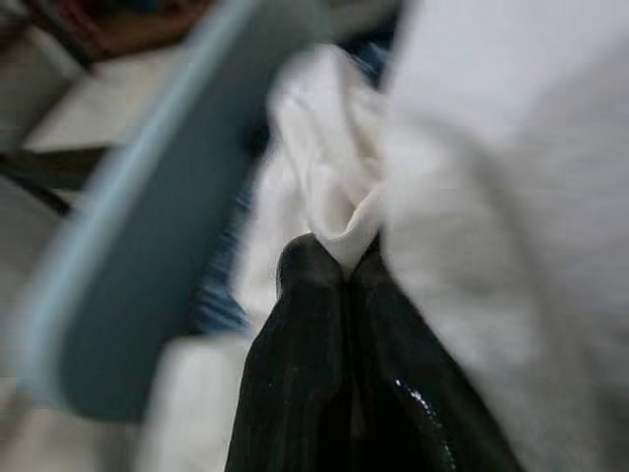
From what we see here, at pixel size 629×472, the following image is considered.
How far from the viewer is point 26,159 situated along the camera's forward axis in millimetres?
816

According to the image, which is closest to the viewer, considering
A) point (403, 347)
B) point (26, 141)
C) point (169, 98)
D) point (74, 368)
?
point (403, 347)

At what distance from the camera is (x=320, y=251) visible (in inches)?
3.00

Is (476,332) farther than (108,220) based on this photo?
No

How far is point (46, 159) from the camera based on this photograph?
31.08 inches

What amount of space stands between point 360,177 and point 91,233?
158mm

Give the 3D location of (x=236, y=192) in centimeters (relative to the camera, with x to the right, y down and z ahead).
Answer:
(-5.9, -3.2, 27.2)

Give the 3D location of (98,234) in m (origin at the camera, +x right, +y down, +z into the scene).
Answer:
(-0.108, -0.002, 0.191)

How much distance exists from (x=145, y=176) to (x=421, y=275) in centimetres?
19.1

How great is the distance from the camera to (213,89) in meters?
0.255

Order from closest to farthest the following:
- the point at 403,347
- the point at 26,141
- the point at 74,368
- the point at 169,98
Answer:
1. the point at 403,347
2. the point at 74,368
3. the point at 169,98
4. the point at 26,141

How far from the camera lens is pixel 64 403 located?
0.176 metres

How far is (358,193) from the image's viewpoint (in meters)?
0.085

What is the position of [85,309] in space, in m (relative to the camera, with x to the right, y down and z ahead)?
(-0.110, 0.033, 0.183)

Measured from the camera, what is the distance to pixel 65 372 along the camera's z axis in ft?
0.576

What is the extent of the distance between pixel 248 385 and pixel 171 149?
0.656 ft

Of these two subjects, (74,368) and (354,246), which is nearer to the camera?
(354,246)

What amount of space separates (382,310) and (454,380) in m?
0.014

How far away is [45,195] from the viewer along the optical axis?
912 mm

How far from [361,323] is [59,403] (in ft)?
0.578

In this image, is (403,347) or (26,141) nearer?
(403,347)

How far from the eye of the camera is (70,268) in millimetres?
180
